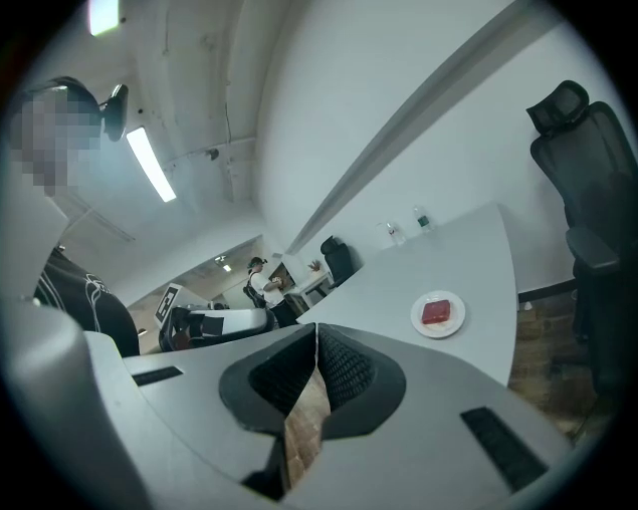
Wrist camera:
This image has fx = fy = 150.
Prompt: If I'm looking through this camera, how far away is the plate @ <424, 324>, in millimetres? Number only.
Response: 286

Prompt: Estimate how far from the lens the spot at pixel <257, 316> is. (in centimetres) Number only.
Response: 14.6

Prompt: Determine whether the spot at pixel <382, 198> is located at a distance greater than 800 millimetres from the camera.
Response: yep

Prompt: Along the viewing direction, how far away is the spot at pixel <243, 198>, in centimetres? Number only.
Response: 304.5

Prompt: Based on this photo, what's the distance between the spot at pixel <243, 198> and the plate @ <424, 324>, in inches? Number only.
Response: 143.1

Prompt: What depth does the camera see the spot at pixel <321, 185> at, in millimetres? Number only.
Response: 1376

